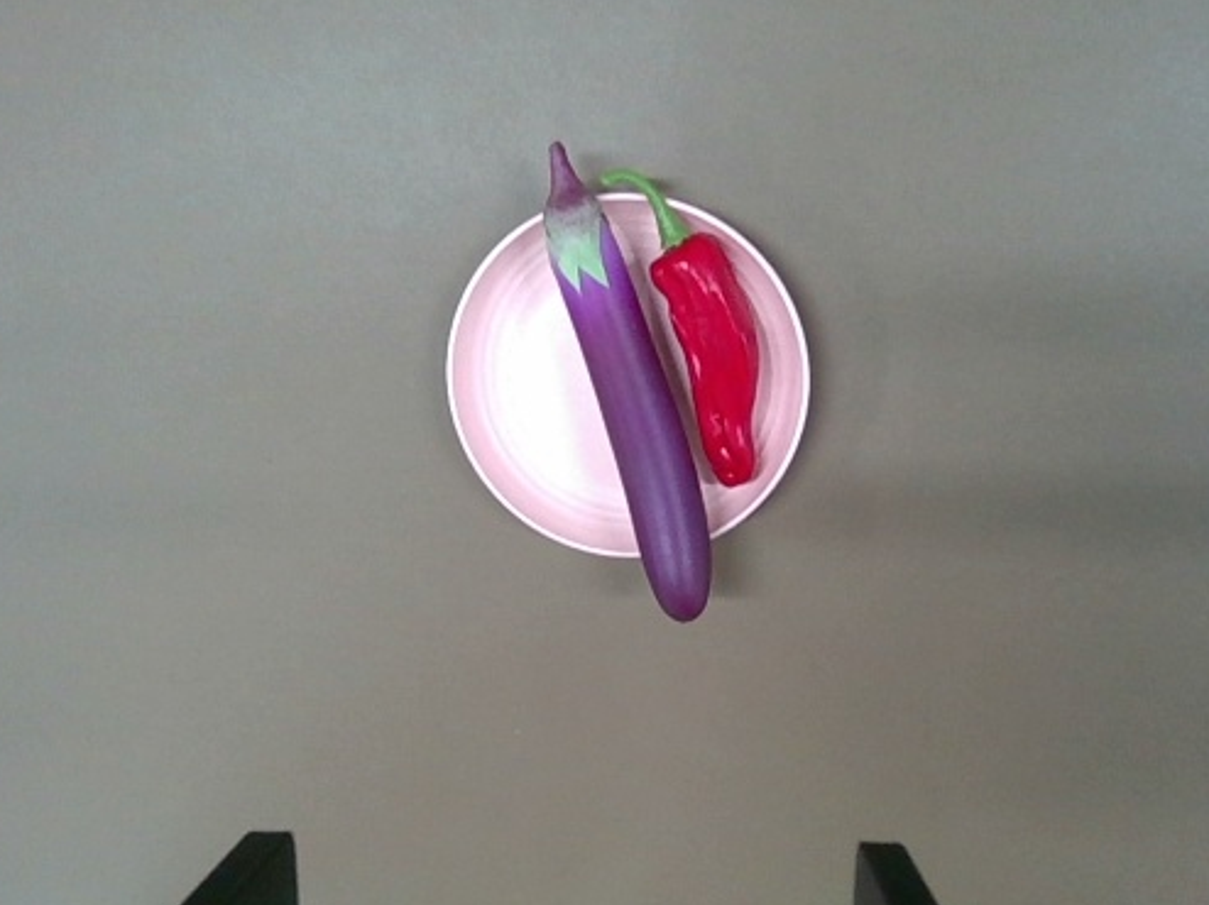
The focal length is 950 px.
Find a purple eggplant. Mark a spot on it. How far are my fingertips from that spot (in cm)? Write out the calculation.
Where the fingertips would meet: at (577, 897), depth ≈ 16.4 cm
Purple eggplant: at (620, 355), depth ≈ 47.4 cm
Ahead = object depth − fingertip depth = 47.4 − 16.4 = 31.0 cm
Right of the fingertips ≈ 0.2 cm
Down from the fingertips ≈ -15.4 cm
Distance = √(ahead² + right² + down²) = √(31.0² + 0.2² + (-15.4)²) = 34.6 cm
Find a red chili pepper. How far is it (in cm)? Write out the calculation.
Position in the image: (691, 272)
Edges: (655, 183), (755, 454)
Apparent size = √((755 − 655)² + (454 − 183)²) = 289 px
Actual size ≈ 14.8 cm
Depth = focal length × actual size ÷ apparent size = 950 × 14.8 ÷ 289 = 48.7 cm
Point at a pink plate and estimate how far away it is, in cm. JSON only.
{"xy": [522, 404], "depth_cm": 53.8}
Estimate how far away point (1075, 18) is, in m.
0.451
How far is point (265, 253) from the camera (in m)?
0.539
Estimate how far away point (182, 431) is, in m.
0.582
